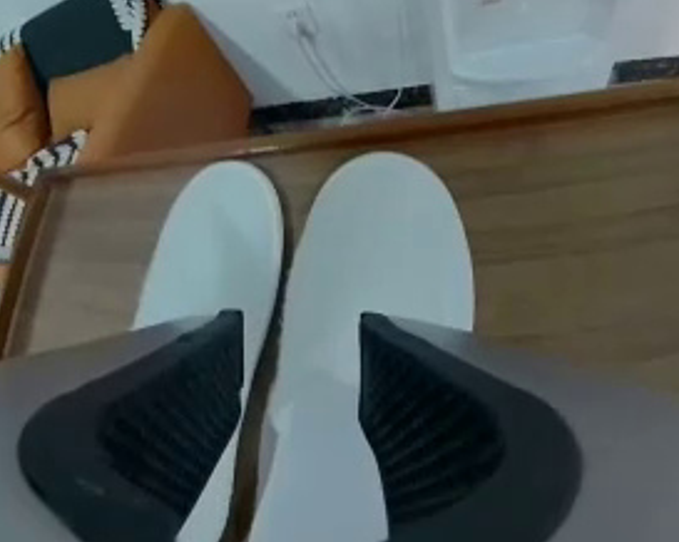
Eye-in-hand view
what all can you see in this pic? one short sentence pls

there are two white sole-shaped pieces on a brown wooden surface, with an orange-brown seat, a dark cushion, a white plastic-looking object and some white cables behind.

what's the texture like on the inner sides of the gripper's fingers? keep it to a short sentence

they're black with rows of raised ridges.

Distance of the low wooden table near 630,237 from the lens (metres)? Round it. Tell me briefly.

Estimated at 0.19 meters.

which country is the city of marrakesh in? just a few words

it's in morocco

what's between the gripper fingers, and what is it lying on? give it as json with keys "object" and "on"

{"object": "white sole-shaped pieces", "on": "brown wooden surface"}

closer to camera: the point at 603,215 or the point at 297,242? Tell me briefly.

The nearer one is the point at 603,215.

